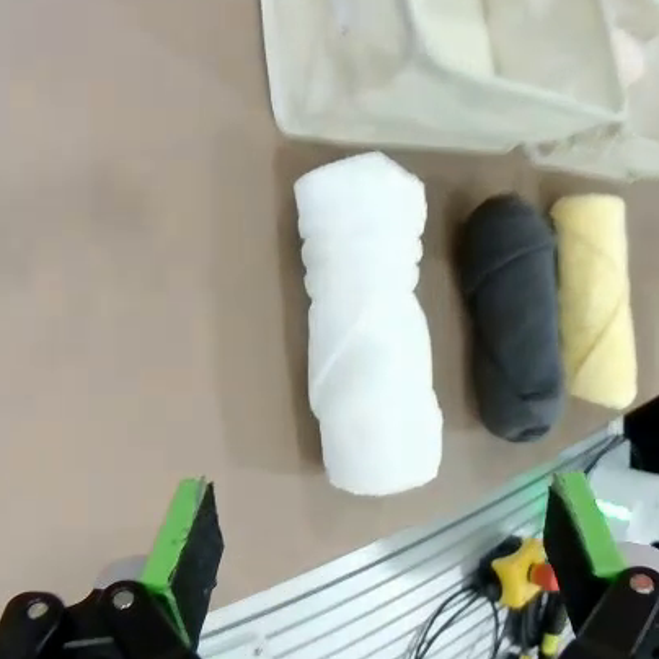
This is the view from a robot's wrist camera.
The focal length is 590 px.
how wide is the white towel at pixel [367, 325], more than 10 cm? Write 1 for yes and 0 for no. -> 0
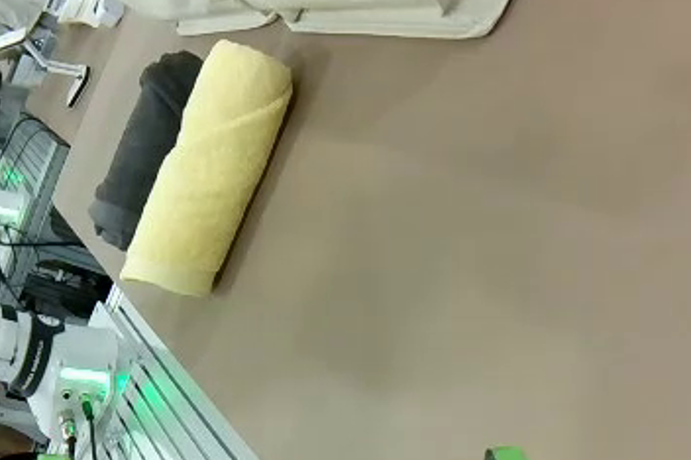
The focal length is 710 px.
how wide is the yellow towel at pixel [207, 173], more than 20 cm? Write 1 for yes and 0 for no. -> 0
